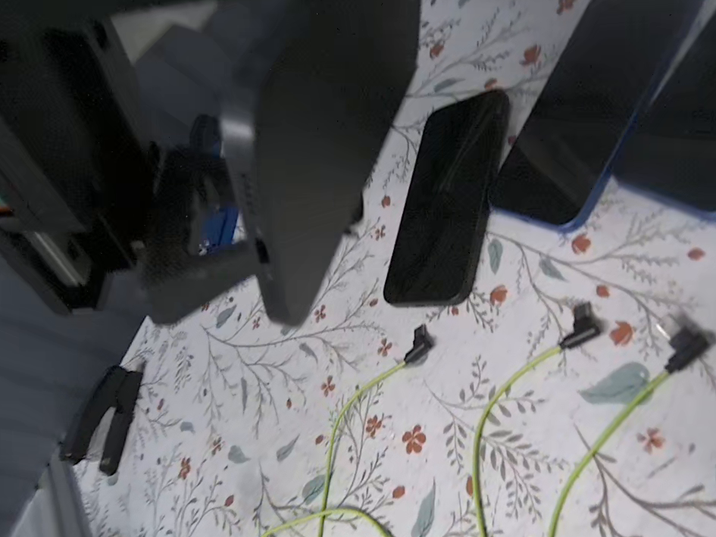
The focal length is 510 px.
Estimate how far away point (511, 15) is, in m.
0.379
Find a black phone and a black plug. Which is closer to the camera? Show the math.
Black phone: at (442, 222), depth ≈ 33.6 cm
Black plug: at (584, 323), depth ≈ 25.5 cm
Comparison: 25.5 < 33.6
Closer to the camera: black plug
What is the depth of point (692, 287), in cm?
23.2
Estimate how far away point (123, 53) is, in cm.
16.5
